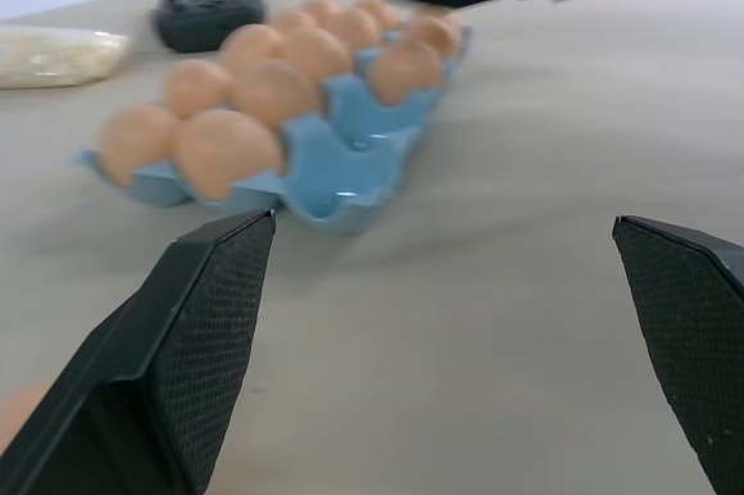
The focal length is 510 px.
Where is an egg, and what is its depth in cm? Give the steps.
Pixel: (137, 137)
Edge pixels: (101, 165), (174, 114)
Apparent span = sqrt((174 - 101)^2 + (165 - 114)^2) = 89 px
Actual span ≈ 3.8 cm
Distance from the camera = focal length * actual span / apparent span = 510 * 3.8 / 89 = 21.8 cm
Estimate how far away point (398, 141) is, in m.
0.225
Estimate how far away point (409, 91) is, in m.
0.269
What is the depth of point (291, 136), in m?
0.218
